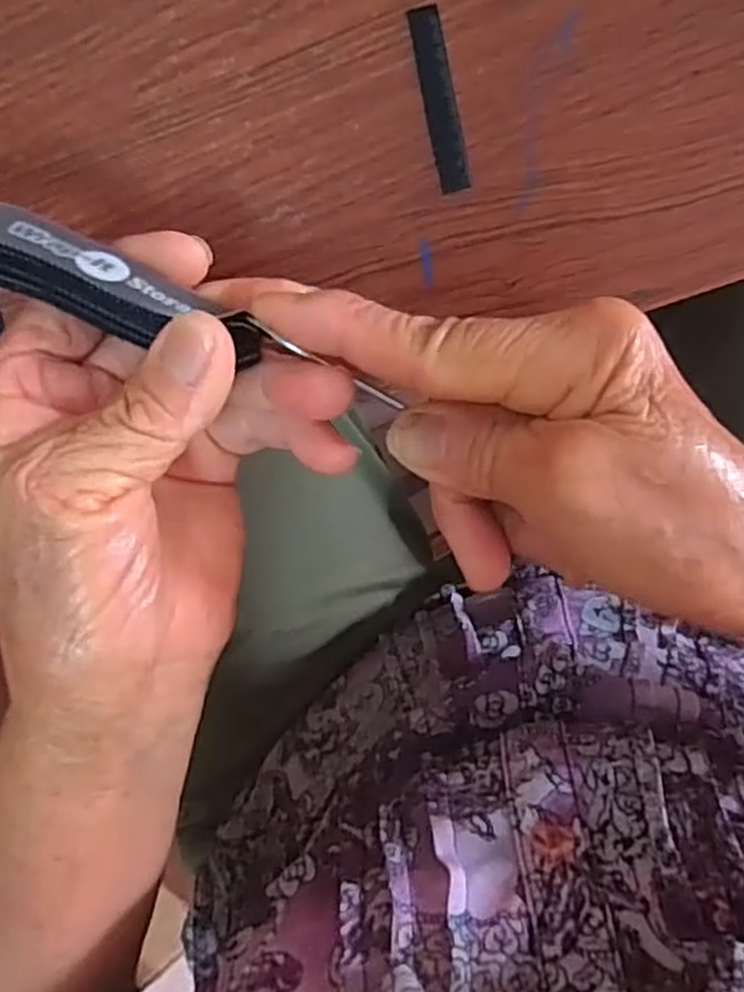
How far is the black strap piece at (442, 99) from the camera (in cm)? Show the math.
Endpoints: (420, 6), (457, 192)
Physical span ≈ 5.8 cm
Span in pixels = √((457 - 420)² + (192 - 6)²) = 190 px
Focal length ≈ 750 px
Depth = focal length × physical span / span in pixels = 750 × 5.8 / 190 = 22.9 cm
